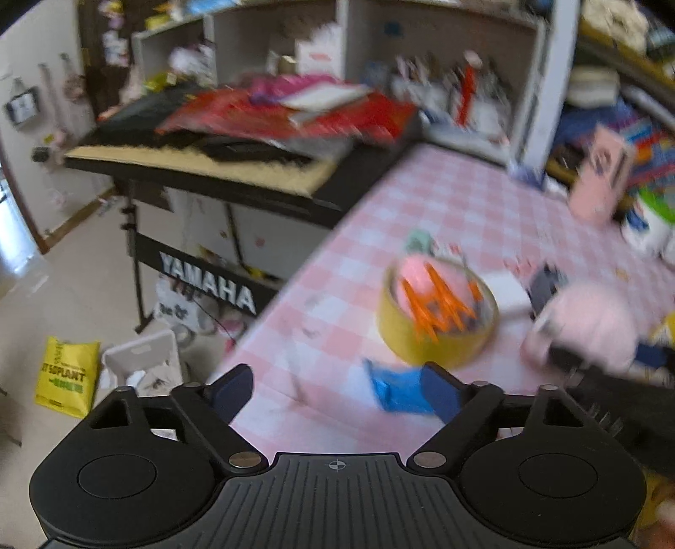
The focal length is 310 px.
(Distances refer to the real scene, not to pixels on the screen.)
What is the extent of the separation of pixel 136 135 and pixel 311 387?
69.5 centimetres

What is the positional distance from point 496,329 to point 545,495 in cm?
22.8

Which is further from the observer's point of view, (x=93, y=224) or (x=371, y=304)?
(x=93, y=224)

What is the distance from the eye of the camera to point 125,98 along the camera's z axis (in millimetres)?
1103

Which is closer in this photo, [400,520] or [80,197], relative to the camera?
[400,520]

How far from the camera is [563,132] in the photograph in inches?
16.85

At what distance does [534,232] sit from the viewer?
0.357 metres

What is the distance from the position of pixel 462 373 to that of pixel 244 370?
0.166m

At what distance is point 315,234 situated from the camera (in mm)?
919

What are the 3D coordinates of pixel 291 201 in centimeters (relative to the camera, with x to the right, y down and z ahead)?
(-5.9, -11.1, 37.7)

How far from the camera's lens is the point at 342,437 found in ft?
0.616

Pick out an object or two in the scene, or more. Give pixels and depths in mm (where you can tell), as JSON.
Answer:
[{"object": "crumpled blue wrapper", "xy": [397, 389], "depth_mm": 190}, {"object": "pink-checked table", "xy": [443, 203], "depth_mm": 384}, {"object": "yellow tape roll", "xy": [435, 313], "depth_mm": 184}, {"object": "yellow bag", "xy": [68, 376]}, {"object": "keyboard", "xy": [203, 165], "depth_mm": 424}]

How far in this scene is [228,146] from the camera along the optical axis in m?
0.394

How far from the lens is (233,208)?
991 mm

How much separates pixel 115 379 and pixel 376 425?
1032 millimetres

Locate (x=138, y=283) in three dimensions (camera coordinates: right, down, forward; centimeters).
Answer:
(-74.9, -3.2, 100.7)

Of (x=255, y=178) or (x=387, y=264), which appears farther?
(x=255, y=178)

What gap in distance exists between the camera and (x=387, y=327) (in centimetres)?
22.8
